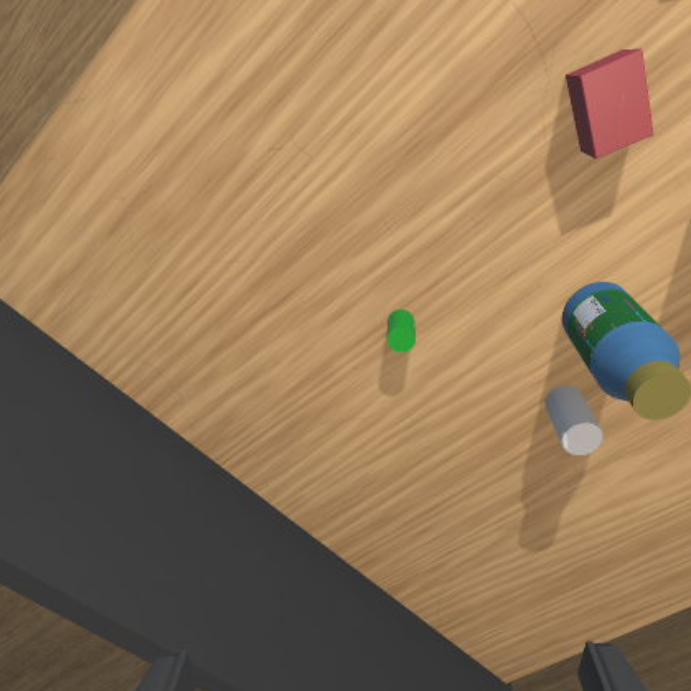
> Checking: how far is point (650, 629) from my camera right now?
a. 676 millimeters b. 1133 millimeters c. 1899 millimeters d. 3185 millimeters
c. 1899 millimeters
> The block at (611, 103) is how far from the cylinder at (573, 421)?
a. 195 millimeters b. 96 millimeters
a. 195 millimeters
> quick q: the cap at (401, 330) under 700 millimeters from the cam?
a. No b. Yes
b. Yes
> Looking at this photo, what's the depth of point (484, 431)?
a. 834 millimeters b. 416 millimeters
b. 416 millimeters
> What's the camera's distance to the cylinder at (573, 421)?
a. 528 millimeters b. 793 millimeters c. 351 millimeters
c. 351 millimeters
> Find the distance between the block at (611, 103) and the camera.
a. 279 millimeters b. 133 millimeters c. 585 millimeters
a. 279 millimeters
